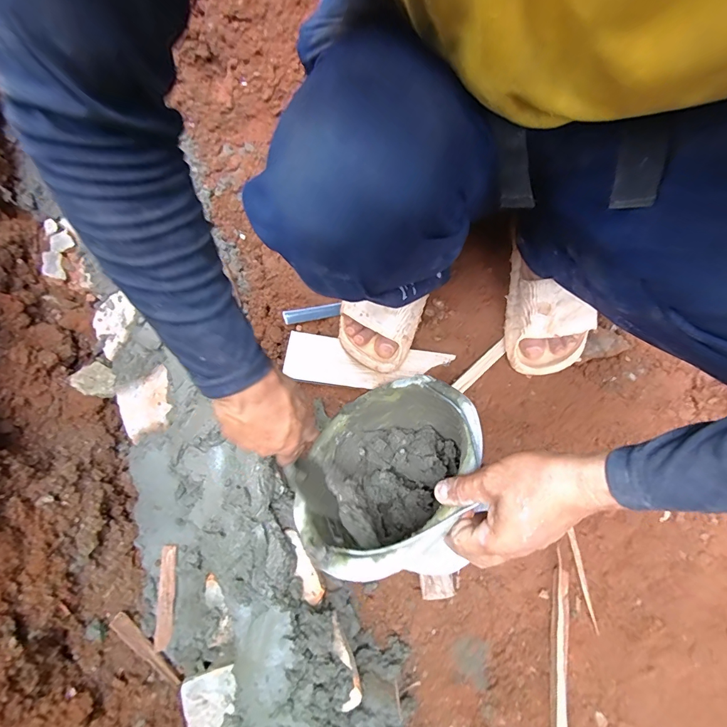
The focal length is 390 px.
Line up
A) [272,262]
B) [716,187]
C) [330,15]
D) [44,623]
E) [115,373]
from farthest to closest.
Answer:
1. [272,262]
2. [115,373]
3. [44,623]
4. [330,15]
5. [716,187]

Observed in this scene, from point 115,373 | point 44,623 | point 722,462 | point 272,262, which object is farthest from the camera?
point 272,262

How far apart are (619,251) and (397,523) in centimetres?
39.9

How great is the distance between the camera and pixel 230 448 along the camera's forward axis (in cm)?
55.9

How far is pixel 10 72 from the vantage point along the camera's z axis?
0.21 meters

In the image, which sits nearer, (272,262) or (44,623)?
(44,623)

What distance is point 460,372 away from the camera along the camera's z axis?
636 millimetres

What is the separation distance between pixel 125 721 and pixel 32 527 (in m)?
0.27

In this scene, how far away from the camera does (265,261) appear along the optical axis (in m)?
0.71

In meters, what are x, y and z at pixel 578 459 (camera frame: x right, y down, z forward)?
(0.164, 0.073, 0.299)

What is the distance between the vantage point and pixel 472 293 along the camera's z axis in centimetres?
66.2

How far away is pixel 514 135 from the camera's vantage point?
1.019 ft

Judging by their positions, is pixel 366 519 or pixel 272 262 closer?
pixel 366 519

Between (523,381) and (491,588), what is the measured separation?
31.1cm

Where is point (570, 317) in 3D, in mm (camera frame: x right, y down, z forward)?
(309, -69, 586)

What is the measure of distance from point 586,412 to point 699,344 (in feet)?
1.18

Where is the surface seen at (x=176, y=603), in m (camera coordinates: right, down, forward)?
(-0.255, 0.327, 0.535)

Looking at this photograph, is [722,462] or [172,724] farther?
[172,724]

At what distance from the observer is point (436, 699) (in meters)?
0.54

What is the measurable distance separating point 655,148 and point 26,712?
2.602 ft

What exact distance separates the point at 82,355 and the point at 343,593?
568 millimetres

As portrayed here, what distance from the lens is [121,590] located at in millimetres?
527

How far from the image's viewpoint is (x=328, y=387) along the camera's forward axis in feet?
2.03
